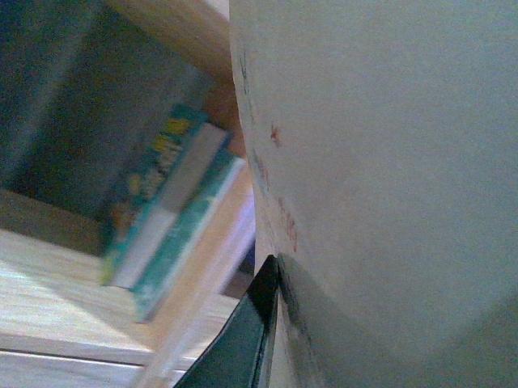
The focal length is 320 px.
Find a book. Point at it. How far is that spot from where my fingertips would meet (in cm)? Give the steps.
Where the fingertips would meet: pixel (287, 266), depth ≈ 10.2 cm
Book: pixel (186, 232), depth ≈ 37.9 cm
Ahead = object depth − fingertip depth = 37.9 − 10.2 = 27.7 cm
Right of the fingertips ≈ -9.3 cm
Down from the fingertips ≈ 1.8 cm
Total distance = √(ahead² + right² + down²) = √(27.7² + (-9.3)² + 1.8²) = 29.3 cm
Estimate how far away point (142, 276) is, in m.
0.410
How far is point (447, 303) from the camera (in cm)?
4.7
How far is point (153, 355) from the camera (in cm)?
34.0
